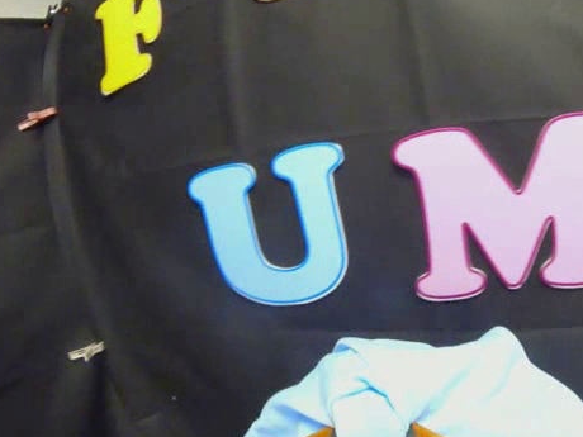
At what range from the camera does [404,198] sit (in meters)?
0.633

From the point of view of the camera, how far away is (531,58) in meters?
0.503

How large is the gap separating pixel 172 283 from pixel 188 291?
4.7 cm

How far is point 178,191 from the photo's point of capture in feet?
2.778

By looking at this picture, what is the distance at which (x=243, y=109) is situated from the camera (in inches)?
29.25

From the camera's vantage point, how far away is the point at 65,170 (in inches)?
41.04

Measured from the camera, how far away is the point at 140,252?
0.937m

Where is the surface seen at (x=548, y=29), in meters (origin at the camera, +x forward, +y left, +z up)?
(0.480, -0.362, 0.345)

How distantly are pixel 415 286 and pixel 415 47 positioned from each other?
44.7cm

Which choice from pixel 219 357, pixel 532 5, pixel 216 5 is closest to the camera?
pixel 532 5

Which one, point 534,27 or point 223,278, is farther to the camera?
point 223,278

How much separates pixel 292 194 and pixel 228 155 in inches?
6.21

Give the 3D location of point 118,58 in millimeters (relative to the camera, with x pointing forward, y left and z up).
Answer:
(890, 443, 447)

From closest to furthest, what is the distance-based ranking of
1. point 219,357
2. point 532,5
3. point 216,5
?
point 532,5
point 216,5
point 219,357

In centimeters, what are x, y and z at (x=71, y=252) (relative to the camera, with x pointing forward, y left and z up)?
(107.0, 63.7, -9.3)

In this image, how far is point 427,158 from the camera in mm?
605

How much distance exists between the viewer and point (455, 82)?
565mm

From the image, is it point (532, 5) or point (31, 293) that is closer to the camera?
point (532, 5)

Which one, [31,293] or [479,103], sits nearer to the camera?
[479,103]

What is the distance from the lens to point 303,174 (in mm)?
708

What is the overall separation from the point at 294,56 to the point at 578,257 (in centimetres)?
60.6

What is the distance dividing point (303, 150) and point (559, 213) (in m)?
0.430

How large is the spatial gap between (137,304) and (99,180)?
363mm
